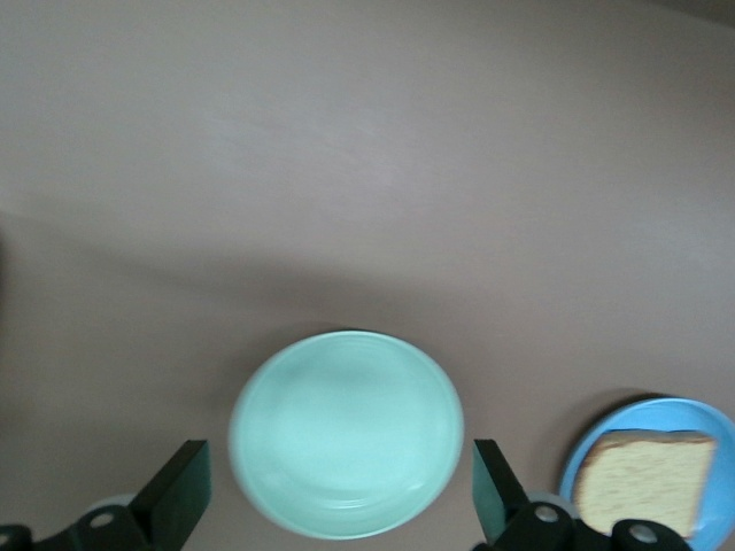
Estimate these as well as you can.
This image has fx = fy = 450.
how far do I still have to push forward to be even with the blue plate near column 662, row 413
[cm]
27.3 cm.

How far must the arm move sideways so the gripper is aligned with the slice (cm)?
Right: 28.2 cm.

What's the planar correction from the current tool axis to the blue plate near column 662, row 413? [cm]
Right: 30.3 cm and down: 9.7 cm.

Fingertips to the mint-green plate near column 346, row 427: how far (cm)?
25.8 cm.

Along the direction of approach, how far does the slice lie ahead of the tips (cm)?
25.8 cm.

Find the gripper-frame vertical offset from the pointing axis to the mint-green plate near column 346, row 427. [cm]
Down: 9.5 cm.

